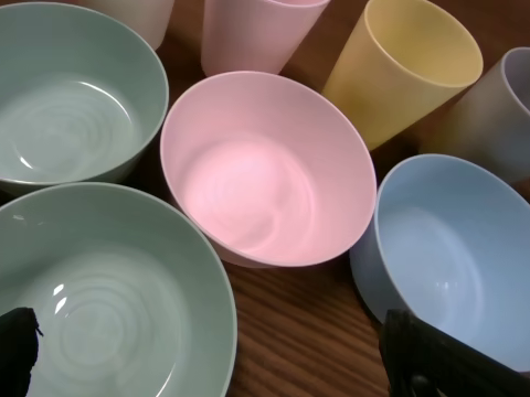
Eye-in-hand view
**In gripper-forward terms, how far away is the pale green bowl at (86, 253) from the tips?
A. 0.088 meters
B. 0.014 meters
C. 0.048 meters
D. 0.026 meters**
A.

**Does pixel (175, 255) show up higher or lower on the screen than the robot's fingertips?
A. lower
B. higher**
B.

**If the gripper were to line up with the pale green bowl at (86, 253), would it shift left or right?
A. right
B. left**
B.

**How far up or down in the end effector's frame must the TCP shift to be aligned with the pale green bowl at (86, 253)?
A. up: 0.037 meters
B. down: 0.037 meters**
B.

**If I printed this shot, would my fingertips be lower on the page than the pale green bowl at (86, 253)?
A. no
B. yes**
B.

